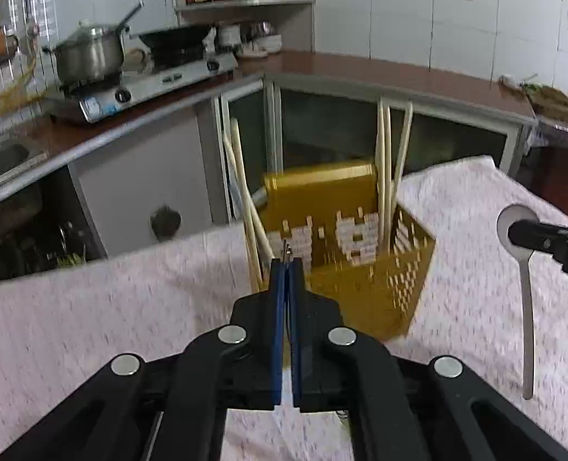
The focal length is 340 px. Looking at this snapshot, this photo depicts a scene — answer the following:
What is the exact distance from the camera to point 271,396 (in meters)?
0.07

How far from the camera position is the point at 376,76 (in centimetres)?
125.5

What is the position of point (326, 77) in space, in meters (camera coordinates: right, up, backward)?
(0.168, 0.593, -1.228)

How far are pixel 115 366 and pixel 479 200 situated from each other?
603 millimetres

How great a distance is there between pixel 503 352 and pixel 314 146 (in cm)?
129.6

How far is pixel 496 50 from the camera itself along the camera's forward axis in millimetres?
1227

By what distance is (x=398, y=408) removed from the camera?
59 millimetres

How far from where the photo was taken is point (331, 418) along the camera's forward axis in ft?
0.90

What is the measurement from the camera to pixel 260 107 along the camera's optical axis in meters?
1.42

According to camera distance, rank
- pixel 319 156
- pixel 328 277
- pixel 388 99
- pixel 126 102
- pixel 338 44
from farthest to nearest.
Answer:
pixel 338 44 > pixel 319 156 > pixel 388 99 > pixel 126 102 > pixel 328 277

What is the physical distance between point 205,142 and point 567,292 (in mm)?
1247

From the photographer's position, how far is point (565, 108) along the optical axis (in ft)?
3.13

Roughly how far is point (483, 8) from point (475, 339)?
5.211 ft

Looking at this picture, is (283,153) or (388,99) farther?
(283,153)

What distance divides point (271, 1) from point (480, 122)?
1.15 meters

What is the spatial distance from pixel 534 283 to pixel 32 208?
113.2 cm

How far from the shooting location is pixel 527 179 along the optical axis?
1.34 metres

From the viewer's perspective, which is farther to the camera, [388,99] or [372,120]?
[372,120]

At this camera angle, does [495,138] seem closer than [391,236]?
No

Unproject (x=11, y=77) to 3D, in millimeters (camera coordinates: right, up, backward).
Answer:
(-1046, 533, -881)

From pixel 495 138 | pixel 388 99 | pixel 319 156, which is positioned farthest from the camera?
pixel 319 156

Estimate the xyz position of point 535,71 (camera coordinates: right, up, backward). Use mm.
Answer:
(1223, 716, -1167)

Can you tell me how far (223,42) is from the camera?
164.3cm
